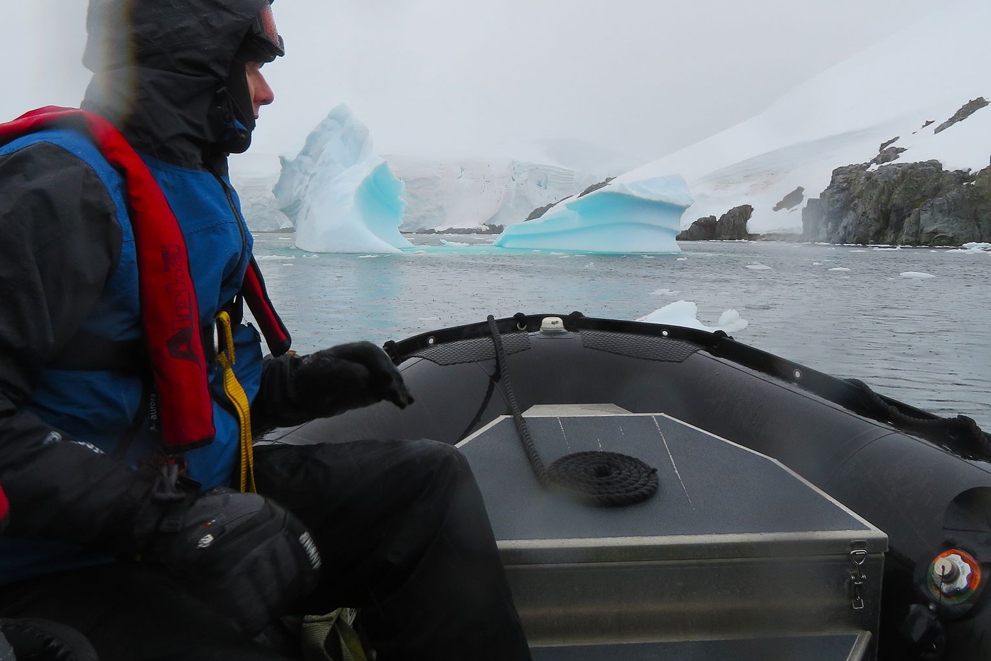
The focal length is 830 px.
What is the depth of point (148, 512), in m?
1.238
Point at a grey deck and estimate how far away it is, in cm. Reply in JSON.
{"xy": [683, 493], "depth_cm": 199.1}
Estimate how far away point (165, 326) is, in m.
1.349
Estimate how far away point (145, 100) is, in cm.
141.7
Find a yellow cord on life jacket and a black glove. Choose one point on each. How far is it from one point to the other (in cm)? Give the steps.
Yellow cord on life jacket: at (238, 405), depth ≈ 156.4 cm
Black glove: at (240, 556), depth ≈ 128.1 cm
Gap across the image ≈ 22.2 cm
Depth gap = 156.4 - 128.1 = 28.3 cm
Straight-line distance = √(gap across the image² + depth gap²) = √(22.2² + 28.3²) = 36.0 cm
